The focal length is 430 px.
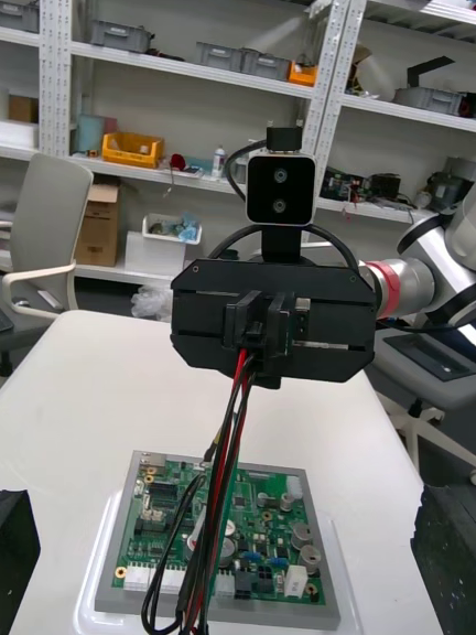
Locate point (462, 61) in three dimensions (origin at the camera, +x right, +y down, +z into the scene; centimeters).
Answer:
(136.1, -155.8, 256.2)

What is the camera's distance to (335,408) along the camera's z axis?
0.87 meters

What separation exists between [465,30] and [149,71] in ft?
5.88

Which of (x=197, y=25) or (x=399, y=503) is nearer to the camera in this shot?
(x=399, y=503)

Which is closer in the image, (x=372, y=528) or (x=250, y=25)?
(x=372, y=528)

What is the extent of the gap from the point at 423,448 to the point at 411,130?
2026mm

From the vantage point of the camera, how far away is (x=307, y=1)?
7.544ft

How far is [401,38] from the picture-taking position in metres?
2.49

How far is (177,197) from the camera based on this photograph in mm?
2781

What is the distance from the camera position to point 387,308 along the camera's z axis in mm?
471

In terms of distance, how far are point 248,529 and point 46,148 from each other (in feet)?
8.04

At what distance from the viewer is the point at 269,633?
35.5 cm

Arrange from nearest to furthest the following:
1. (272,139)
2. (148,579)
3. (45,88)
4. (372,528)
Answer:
(272,139) → (148,579) → (372,528) → (45,88)

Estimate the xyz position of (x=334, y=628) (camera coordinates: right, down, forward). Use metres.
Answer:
(0.075, 0.243, 0.339)

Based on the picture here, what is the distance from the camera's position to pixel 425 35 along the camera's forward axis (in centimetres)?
249.5

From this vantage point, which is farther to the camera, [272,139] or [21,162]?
[21,162]

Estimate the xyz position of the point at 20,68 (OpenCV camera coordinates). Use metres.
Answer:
(-1.241, -1.420, 2.400)

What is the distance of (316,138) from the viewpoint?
7.770 ft

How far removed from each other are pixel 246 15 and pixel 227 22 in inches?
4.42

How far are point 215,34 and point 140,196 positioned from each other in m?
1.04

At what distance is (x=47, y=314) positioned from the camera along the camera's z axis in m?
1.40

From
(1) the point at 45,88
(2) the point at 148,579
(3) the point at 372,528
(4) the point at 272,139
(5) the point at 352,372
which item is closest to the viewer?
(5) the point at 352,372

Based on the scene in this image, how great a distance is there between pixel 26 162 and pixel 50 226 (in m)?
1.49
